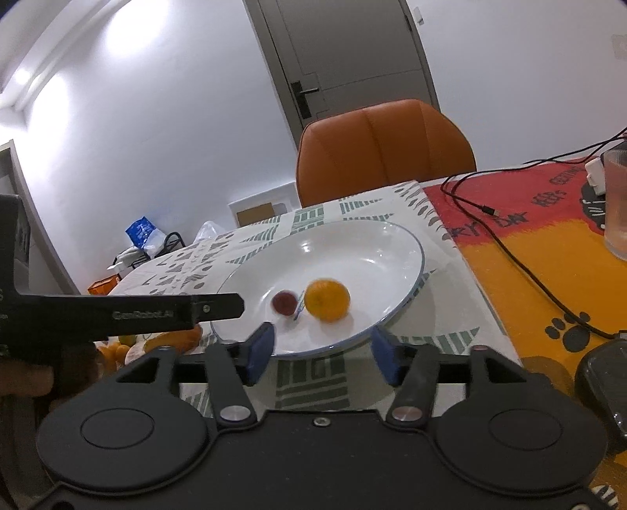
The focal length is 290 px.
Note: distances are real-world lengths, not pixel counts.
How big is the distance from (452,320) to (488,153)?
4.023ft

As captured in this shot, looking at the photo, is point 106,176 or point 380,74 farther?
point 106,176

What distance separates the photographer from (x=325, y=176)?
2.376 feet

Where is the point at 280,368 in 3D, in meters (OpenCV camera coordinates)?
(-0.035, 0.091, 0.232)

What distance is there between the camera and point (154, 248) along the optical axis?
179.1 centimetres

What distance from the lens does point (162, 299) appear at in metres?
0.138

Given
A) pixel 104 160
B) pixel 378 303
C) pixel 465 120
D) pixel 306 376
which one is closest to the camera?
pixel 306 376

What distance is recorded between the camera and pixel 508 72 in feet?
2.282

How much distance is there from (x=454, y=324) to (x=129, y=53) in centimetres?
233.5

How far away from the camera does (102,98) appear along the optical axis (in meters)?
1.449

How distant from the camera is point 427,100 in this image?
1.469m

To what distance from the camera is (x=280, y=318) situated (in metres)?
0.283

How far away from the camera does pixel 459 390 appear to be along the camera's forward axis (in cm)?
14.6

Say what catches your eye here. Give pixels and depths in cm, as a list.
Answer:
- small dark red fruit [284,302]: 28.3 cm
- white plate [392,243]: 29.5 cm
- orange [327,299]: 24.1 cm

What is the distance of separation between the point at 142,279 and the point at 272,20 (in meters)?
1.620

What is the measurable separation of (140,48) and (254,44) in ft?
2.773

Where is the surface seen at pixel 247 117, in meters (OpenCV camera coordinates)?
(-0.450, -0.852, 1.579)

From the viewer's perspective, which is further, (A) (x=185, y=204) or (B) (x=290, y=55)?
(A) (x=185, y=204)
